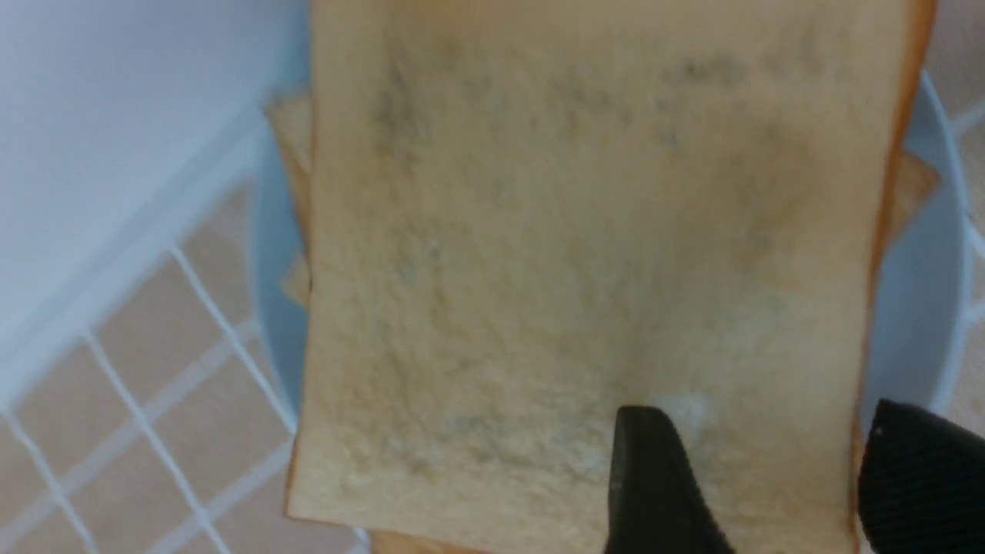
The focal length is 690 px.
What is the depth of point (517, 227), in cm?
14.2
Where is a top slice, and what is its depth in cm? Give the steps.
Position in the image: (585, 231)
Opposite edges: (308, 256), (871, 285)
Span in pixels = √((871 - 308)² + (285 - 256)²) = 564 px
True span ≈ 11.2 cm
Depth = focal length × true span / span in pixels = 690 × 11.2 / 564 = 13.7 cm
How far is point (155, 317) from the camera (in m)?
0.234
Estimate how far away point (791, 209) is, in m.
0.133
